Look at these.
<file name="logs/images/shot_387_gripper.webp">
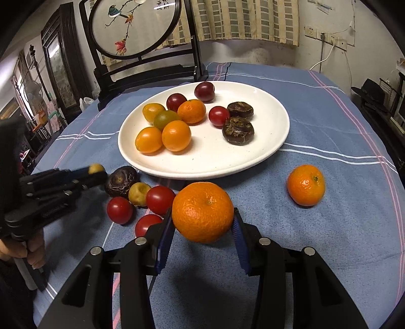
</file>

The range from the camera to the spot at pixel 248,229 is 89mm.
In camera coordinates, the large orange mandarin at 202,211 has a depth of 95mm.
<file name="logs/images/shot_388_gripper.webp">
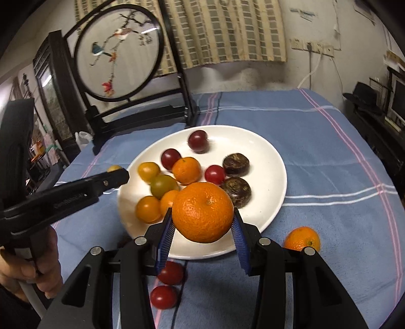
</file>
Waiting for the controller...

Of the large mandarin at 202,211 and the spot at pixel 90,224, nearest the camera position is the large mandarin at 202,211.
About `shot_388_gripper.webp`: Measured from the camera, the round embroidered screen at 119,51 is 269mm away.
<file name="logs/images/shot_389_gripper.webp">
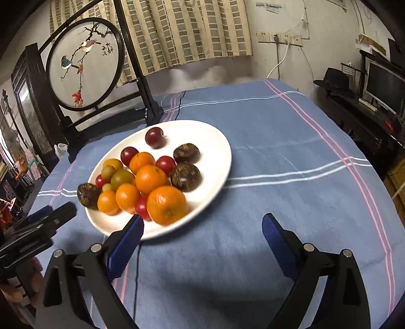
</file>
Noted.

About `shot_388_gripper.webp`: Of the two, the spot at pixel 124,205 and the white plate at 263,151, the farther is the white plate at 263,151.
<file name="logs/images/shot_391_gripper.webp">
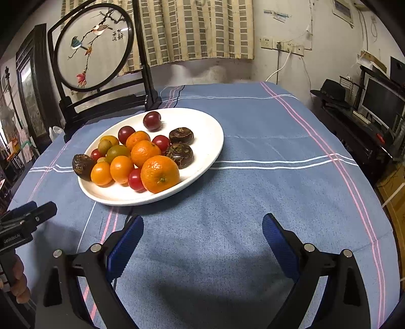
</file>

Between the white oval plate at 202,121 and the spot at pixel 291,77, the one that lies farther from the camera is the spot at pixel 291,77.
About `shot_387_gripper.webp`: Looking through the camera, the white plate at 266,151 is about 145mm away.
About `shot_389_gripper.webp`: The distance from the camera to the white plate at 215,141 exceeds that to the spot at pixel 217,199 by 53mm.
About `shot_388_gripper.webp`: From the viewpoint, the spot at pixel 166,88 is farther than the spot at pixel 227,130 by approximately 683mm.
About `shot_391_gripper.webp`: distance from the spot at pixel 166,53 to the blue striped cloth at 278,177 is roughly 995mm
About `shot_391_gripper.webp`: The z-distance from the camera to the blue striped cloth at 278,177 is 202mm.
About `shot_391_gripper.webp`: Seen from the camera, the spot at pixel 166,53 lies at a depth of 759mm.
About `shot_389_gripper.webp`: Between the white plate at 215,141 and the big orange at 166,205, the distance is 146mm.
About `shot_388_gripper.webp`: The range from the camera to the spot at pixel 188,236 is 96mm.
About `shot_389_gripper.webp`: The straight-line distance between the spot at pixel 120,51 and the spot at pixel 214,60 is 756mm.
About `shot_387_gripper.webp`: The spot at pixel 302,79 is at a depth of 361mm.
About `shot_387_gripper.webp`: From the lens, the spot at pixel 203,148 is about 202mm away.
